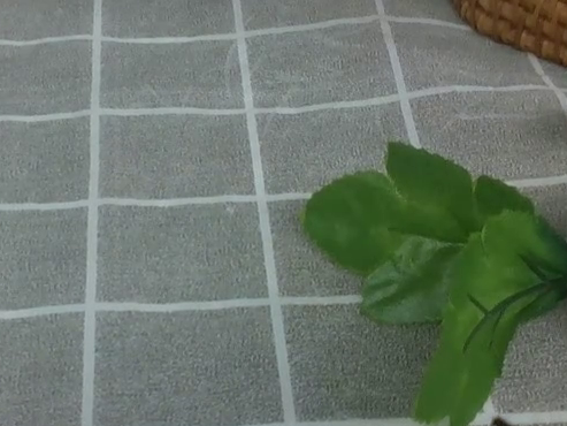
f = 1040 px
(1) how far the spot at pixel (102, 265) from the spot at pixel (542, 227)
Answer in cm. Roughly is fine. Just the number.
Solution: 12
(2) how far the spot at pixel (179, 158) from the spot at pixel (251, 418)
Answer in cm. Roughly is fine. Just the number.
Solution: 10
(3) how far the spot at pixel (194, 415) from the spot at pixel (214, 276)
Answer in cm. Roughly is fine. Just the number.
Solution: 5
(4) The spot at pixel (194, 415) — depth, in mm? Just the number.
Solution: 251
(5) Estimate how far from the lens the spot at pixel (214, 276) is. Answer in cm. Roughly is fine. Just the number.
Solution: 28
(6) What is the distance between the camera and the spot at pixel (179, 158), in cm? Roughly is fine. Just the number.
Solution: 31
